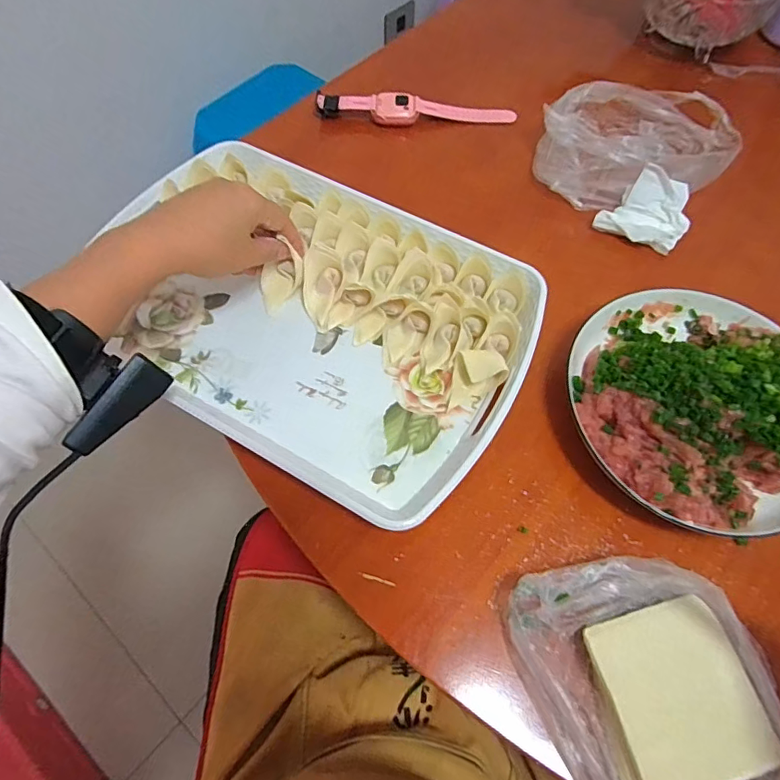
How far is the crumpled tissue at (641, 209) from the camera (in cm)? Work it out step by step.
Edge pixels: (599, 211), (668, 254)
Physical size ≈ 7.6 cm
Size in the image = √((668 - 599)² + (254 - 211)²) = 81 px
Focal length ≈ 500 px
Depth = focal length × physical size / size in the image = 500 × 7.6 / 81 = 46.9 cm
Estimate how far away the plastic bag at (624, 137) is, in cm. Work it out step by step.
Edge pixels: (536, 145), (742, 145)
Physical size ≈ 20.6 cm
Size in the image = 742 - 536 = 206 px
Depth = focal length × physical size / size in the image = 500 × 20.6 / 206 = 50.0 cm
